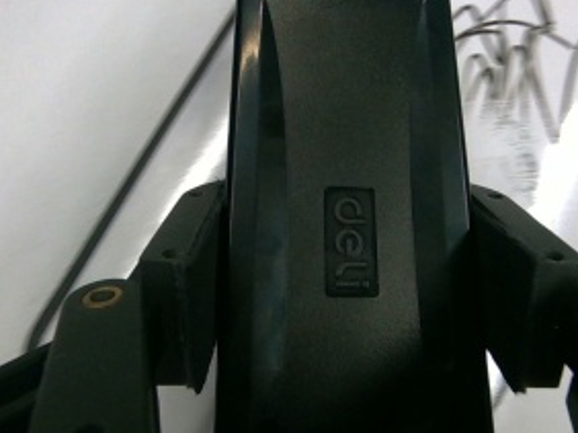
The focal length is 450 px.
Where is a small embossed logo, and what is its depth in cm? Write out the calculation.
Location: (351, 226)
Edges: (347, 186), (352, 295)
Span in the image = √((352 - 347)² + (295 - 186)²) = 109 px
Actual span ≈ 1.9 cm
Depth = focal length × actual span / span in the image = 450 × 1.9 / 109 = 7.8 cm
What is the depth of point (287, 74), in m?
0.09
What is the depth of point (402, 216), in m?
0.08
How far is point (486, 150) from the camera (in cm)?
12.5
